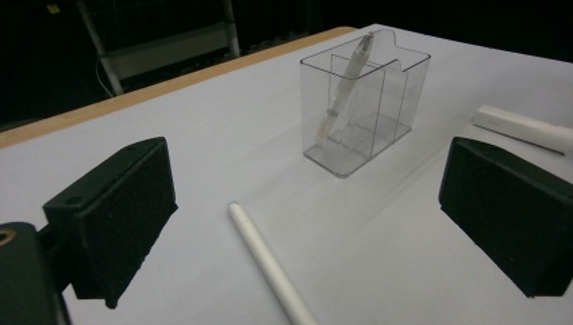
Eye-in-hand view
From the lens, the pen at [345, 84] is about 22.8 cm away.
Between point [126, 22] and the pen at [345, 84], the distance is 193.2 cm.
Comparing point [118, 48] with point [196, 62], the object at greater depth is point [196, 62].
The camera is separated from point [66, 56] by 156.3 cm.
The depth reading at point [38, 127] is 43.4 cm.
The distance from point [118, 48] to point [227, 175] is 183.5 cm.
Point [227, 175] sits 30.0 cm from the camera.
